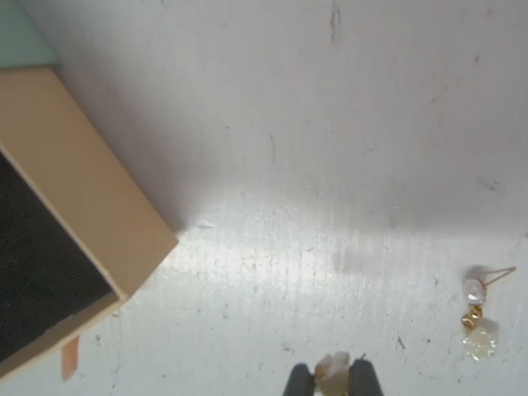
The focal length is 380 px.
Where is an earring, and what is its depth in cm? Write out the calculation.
Pixel: (481, 331)
Edge pixels: (469, 355), (490, 272)
Size in the image = √((490 − 469)² + (355 − 272)²) = 86 px
Real size ≈ 3.0 cm
Distance from the camera = focal length × real size ÷ size in the image = 380 × 3.0 ÷ 86 = 13.3 cm
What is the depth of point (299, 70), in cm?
11.3
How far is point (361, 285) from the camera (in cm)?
13.3
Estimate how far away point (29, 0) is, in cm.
11.1
